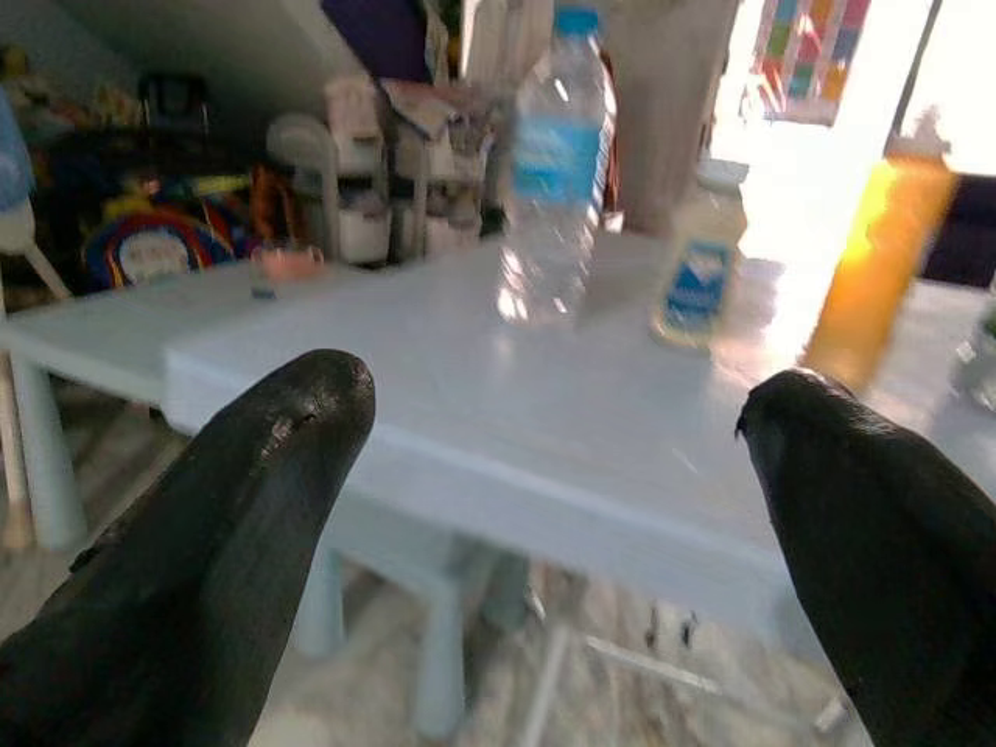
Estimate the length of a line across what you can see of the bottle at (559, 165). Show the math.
Physical size: about 6.3 cm
Edge pixels: (513, 161), (604, 170)
Size in the image = sqrt((604 - 513)^2 + (170 - 161)^2) = 91 px
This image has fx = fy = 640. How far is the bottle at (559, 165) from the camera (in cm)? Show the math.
Distance = focal length * physical size / size in the image = 640 * 6.3 / 91 = 44.3 cm
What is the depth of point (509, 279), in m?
0.464
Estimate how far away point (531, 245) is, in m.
0.449
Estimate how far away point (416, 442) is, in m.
0.288
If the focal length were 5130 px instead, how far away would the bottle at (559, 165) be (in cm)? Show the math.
Distance = focal length * physical size / size in the image = 5130 * 6.3 / 91 = 355.2 cm
